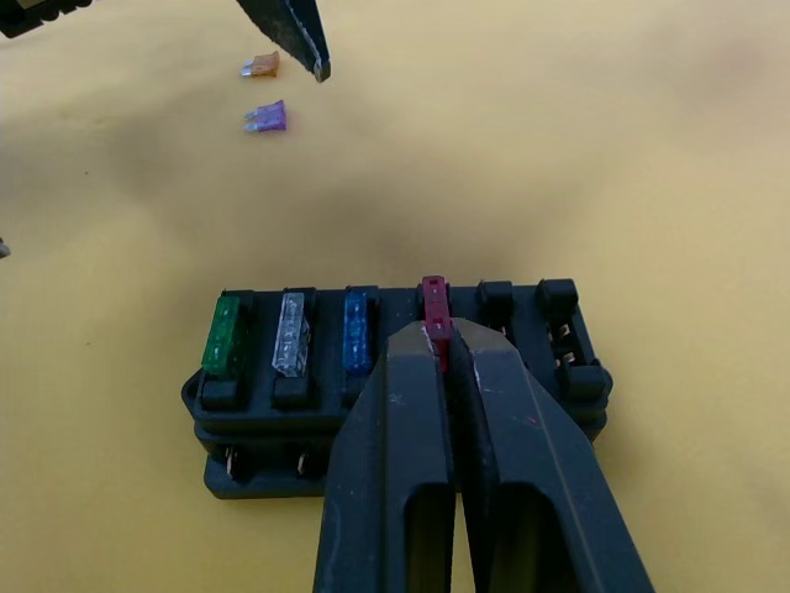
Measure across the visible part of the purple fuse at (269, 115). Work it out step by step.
True size ≈ 1.9 cm
Opposite edges: (246, 117), (286, 115)
Size in the image = sqrt((286 - 246)^2 + (117 - 115)^2) = 40 px
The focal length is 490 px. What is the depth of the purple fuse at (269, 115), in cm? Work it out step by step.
Depth = focal length * true size / size in the image = 490 * 1.9 / 40 = 23.3 cm
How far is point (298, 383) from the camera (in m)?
0.113
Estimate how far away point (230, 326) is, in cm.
12.0
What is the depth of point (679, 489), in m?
0.126
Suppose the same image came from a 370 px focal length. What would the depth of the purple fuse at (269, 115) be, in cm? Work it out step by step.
Depth = focal length * true size / size in the image = 370 * 1.9 / 40 = 17.6 cm
